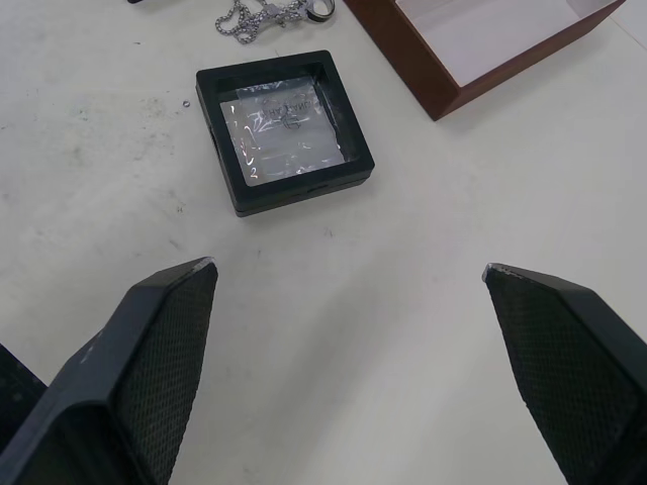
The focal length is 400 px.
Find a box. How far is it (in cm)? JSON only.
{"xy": [281, 121], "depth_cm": 19.4}
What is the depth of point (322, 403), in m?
0.168
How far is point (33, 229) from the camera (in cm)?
16.1
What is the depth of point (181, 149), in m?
0.183
